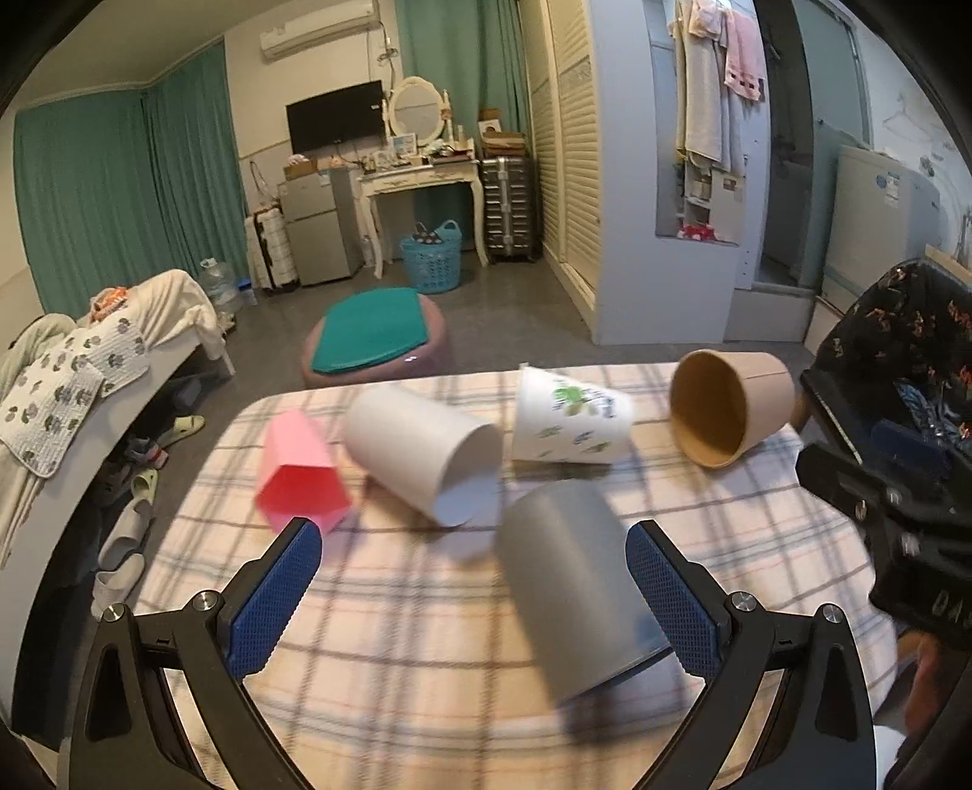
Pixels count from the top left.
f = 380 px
Give me the depth of the green cushion. Report lengths in cm. Reply in plain English.
About 60.9 centimetres from the camera.
Jaw opening for the plain white cup at (437, 456) in cm? Reply in plain English.
Roughly 6.5 centimetres.
What's the span of the plain white cup at (437, 456) along its longest direction in cm? Reply in plain English.
Somewhere around 11.8 centimetres.
How much is the distance from the green cushion at (372, 327) to the pink cup at (298, 481) in cm? Reply in plain English.
Approximately 43.7 centimetres.
